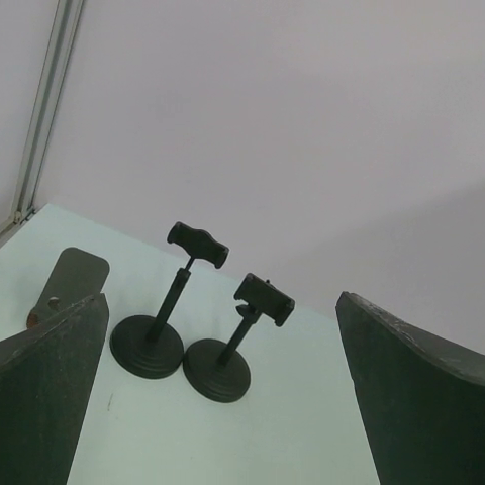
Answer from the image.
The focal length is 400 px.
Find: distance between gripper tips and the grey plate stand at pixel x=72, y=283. 41.8 cm
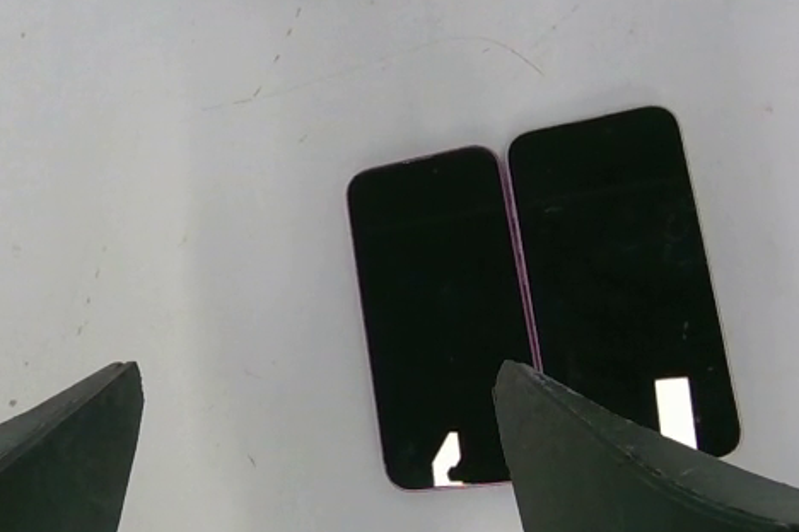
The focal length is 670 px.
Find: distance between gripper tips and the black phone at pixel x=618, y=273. 17.4 cm
